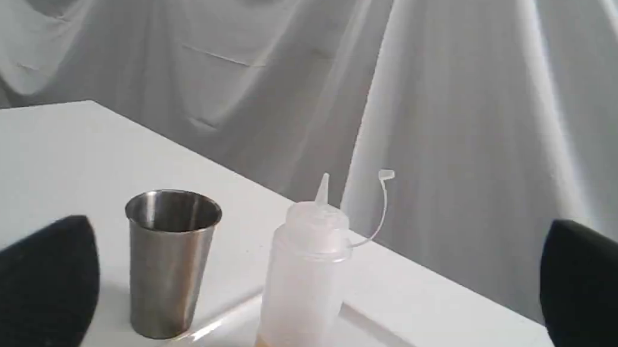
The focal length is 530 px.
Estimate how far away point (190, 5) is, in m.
1.650
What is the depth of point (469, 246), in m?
1.333
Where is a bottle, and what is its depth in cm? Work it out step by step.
Pixel: (307, 273)
Endpoints: (269, 264), (344, 292)
Size in pixels = sqrt((344 - 269)**2 + (292 - 264)**2) = 80 px
Actual size ~ 7.0 cm
Depth = focal length * actual size / size in pixels = 530 * 7.0 / 80 = 46.4 cm
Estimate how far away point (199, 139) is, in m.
1.703
